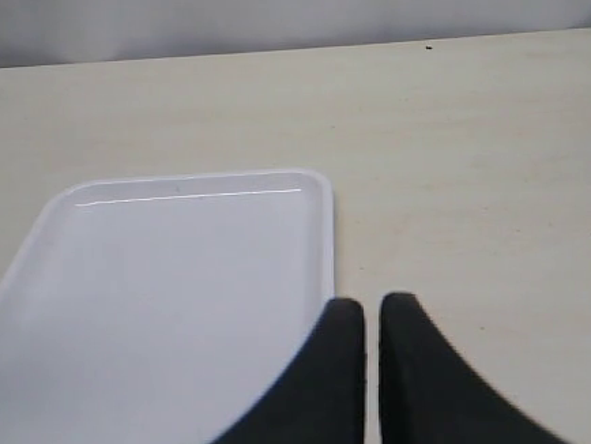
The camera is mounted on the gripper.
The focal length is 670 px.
* **depth at point 584,23:** 64.8 centimetres.
* **the white tray at pixel 157,296 to point 571,429 depth separation:** 10.1 centimetres.
* **point 155,46 z-depth:** 70.0 centimetres.
* **closer to viewer point 436,124 vs point 90,337:** Point 90,337.
* **distance between the white tray at pixel 157,296 and point 564,279:** 23.7 centimetres.
